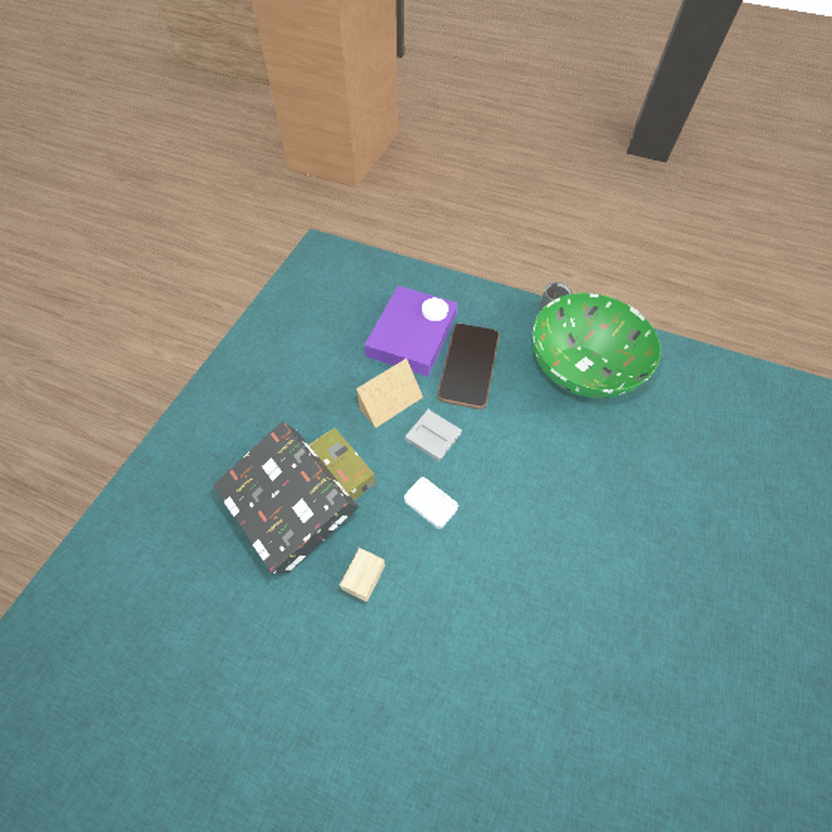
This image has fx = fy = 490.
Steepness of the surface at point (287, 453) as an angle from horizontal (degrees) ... 19°
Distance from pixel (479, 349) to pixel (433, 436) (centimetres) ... 18 centimetres
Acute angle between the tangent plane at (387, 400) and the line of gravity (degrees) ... 37°
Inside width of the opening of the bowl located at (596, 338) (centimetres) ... 19 centimetres
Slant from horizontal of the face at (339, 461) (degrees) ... 0°
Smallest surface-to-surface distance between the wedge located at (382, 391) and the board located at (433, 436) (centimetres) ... 3 centimetres
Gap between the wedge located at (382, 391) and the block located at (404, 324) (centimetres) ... 2 centimetres
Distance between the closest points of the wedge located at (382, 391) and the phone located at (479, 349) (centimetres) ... 2 centimetres
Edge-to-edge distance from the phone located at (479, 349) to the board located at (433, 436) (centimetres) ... 3 centimetres
